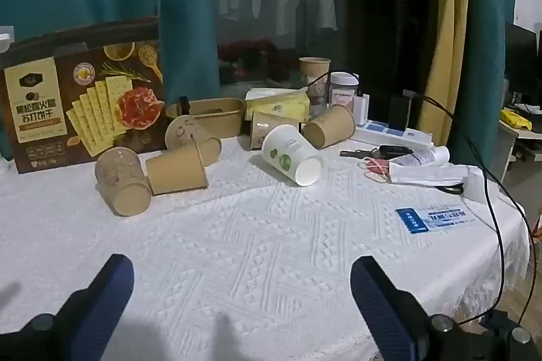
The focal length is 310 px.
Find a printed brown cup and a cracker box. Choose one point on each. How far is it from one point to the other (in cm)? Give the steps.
Printed brown cup: pixel (185, 130), depth ~ 53.0 cm
Cracker box: pixel (78, 93), depth ~ 50.5 cm
Offset across the image ~ 21.5 cm
Depth offset = 53.0 - 50.5 = 2.5 cm
Straight-line distance = sqrt(offset across the image**2 + depth offset**2) = sqrt(21.5**2 + 2.5**2) = 21.6 cm
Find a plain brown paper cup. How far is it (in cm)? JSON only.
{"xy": [118, 169], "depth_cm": 40.0}
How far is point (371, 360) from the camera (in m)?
0.260
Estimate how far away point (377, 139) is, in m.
0.570
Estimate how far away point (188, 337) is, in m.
0.240
